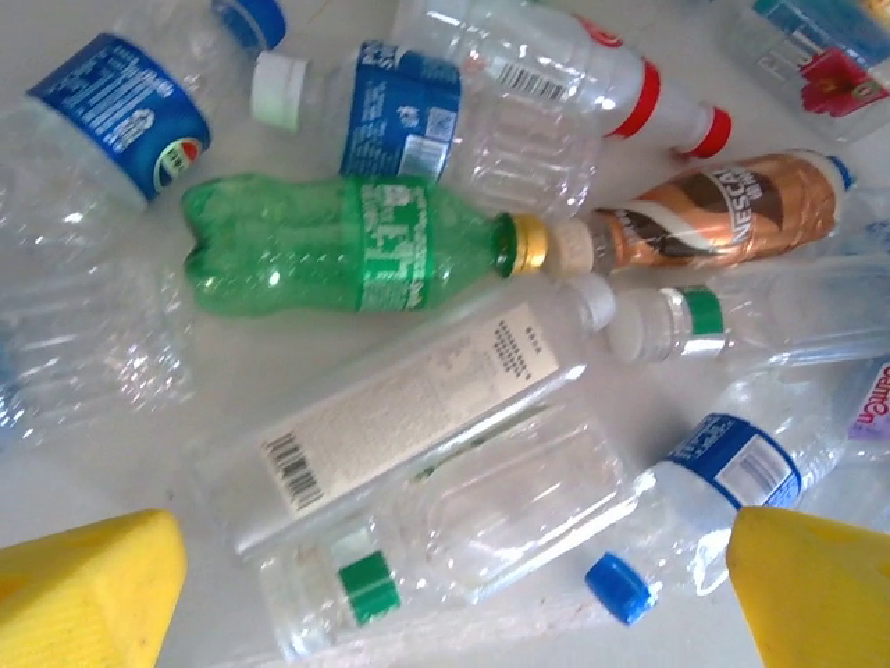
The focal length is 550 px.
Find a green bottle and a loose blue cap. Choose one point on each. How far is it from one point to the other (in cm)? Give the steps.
Green bottle: pixel (362, 251), depth: about 22.0 cm
Loose blue cap: pixel (619, 585), depth: about 25.9 cm
Offset across the image: about 19.2 cm
Depth offset = 25.9 - 22.0 = 3.9 cm
Total distance = sqrt(offset across the image^2 + depth offset^2) = sqrt(19.2^2 + 3.9^2) = 19.6 cm
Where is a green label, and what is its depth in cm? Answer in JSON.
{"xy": [369, 587], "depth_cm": 21.2}
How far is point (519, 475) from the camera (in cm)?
23.9
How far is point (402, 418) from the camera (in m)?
0.22
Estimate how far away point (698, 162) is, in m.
0.35
